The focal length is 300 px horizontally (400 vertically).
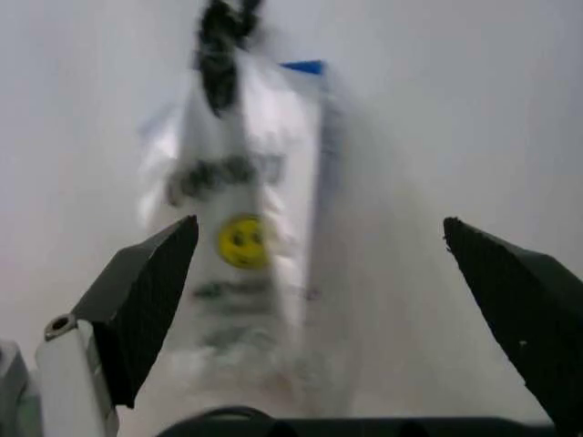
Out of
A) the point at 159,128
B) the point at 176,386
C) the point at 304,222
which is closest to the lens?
the point at 304,222

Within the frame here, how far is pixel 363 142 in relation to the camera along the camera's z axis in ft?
1.365

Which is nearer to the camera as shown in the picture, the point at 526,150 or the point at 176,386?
the point at 526,150

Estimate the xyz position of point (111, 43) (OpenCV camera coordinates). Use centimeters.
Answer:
(-27.4, -20.6, 45.8)

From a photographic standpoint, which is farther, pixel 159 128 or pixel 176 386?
pixel 176 386

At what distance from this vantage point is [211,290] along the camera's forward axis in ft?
1.569

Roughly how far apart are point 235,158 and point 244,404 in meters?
0.358

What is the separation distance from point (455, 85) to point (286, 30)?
22.9 cm

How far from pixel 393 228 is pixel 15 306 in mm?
788

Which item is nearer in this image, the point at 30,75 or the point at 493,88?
the point at 493,88

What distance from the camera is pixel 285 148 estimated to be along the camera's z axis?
1.148ft

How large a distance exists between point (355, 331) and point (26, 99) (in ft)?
2.104

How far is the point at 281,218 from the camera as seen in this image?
34.6cm

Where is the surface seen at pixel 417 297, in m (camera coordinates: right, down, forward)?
(0.198, 0.089, 0.449)

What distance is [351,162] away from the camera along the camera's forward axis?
16.74 inches

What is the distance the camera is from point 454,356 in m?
0.458

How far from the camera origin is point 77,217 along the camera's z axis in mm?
549

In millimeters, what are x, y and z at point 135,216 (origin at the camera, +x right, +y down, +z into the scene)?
(-269, -4, 520)

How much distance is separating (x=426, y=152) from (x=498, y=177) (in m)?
0.096

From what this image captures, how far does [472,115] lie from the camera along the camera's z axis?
0.381 meters

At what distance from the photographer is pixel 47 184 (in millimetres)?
548

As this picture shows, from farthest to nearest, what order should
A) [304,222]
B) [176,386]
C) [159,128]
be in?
[176,386] → [159,128] → [304,222]

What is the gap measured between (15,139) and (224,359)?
48.9 centimetres
